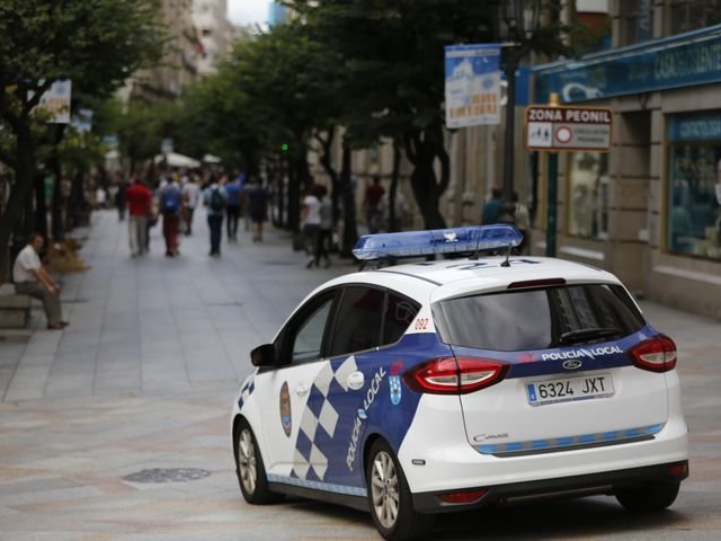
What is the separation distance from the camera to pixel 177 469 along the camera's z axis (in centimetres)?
1253

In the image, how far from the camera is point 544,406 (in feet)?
25.7

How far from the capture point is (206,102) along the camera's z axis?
216 ft

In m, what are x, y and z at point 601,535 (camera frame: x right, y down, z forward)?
(1.19, 1.31, 8.10)

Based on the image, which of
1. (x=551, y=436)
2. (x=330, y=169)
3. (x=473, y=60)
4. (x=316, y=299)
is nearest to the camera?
(x=551, y=436)

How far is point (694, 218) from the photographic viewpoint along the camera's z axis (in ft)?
78.1

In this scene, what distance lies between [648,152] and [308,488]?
18.5 m

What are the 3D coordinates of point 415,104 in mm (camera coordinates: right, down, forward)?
(855, -2600, 25557)

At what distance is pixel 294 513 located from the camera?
9942 millimetres

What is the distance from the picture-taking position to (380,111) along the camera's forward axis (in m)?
26.3

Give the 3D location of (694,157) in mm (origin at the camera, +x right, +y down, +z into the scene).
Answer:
(4849, -1644, 23755)

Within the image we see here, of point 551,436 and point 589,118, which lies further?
point 589,118

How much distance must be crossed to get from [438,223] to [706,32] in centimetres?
551

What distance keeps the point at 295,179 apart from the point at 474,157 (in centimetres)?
1060

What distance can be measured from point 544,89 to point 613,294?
23.0 meters

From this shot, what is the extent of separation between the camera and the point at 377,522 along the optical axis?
326 inches

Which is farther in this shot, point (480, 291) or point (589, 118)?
point (589, 118)

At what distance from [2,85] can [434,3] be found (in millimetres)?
8590

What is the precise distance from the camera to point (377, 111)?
26.3 meters

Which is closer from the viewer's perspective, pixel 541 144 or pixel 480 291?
pixel 480 291

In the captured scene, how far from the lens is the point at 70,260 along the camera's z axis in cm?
3428

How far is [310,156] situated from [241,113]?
24.0 meters

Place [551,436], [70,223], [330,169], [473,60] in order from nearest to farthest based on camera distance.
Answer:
[551,436] → [473,60] → [330,169] → [70,223]
